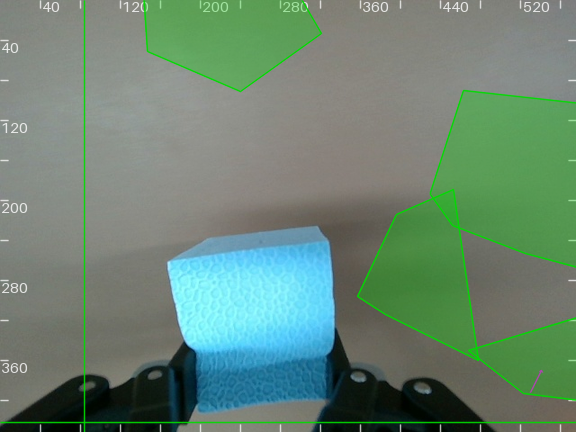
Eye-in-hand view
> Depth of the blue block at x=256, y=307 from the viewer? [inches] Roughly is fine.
5 in
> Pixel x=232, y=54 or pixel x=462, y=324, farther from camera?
pixel x=462, y=324
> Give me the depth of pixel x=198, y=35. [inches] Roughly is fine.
9 in
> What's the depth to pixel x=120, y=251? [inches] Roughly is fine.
10 in
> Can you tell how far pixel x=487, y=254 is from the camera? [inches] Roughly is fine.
11 in
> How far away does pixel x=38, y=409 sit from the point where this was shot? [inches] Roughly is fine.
4 in
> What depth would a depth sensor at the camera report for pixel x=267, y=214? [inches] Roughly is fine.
10 in
